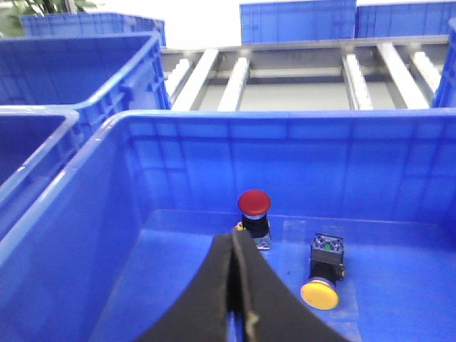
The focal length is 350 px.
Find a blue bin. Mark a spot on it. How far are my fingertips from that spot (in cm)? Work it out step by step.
Where the fingertips would meet: at (232, 258), depth ≈ 11.7 cm
Blue bin: at (317, 19), depth ≈ 101.3 cm
Forward = object depth - fingertip depth = 101.3 - 11.7 = 89.6 cm
Right of the fingertips ≈ 24.9 cm
Down from the fingertips ≈ -44.6 cm
Total distance = √(forward² + right² + down²) = √(89.6² + 24.9² + (-44.6)²) = 103.1 cm
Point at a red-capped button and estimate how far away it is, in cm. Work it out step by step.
Position in the image: (254, 202)
Edge pixels: (238, 202), (270, 202)
Size in the image = 270 - 238 = 32 px
Actual size ≈ 3.6 cm
Distance from the camera = focal length · actual size / size in the image = 350 · 3.6 / 32 = 39.4 cm
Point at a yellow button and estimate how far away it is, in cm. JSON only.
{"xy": [318, 295], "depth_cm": 35.0}
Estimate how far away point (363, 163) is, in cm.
39.7
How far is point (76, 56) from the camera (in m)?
0.72
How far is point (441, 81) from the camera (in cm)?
58.6
